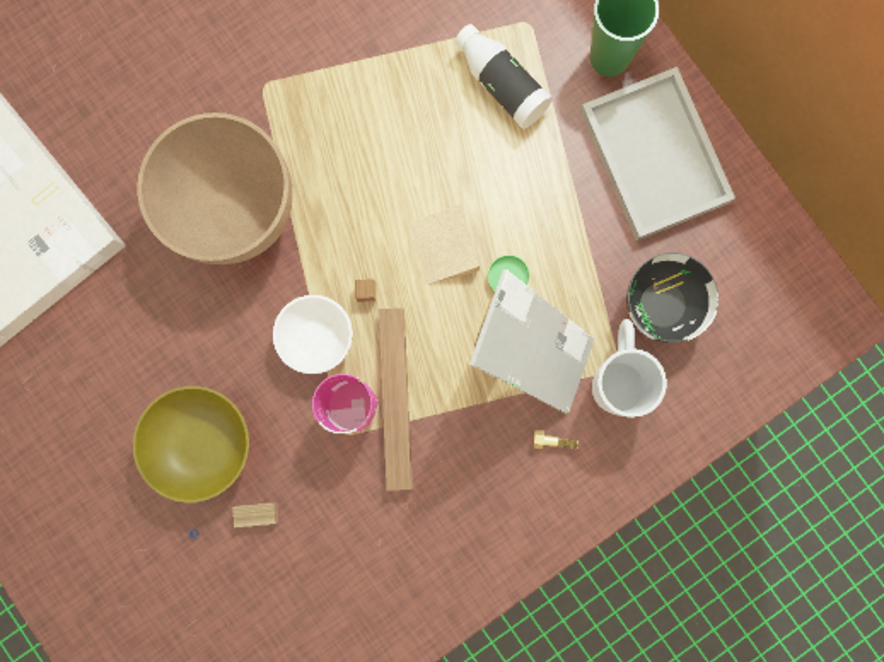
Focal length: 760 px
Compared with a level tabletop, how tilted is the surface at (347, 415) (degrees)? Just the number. 1
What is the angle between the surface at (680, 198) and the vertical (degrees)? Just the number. 90
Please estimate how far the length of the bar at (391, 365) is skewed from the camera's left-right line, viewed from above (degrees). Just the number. 87
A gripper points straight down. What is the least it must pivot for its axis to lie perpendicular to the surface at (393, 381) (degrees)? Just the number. 0
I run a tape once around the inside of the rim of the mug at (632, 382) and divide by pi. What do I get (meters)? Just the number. 0.07
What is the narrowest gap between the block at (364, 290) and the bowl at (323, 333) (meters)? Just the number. 0.02
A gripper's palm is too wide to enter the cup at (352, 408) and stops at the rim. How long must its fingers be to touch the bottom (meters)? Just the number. 0.07
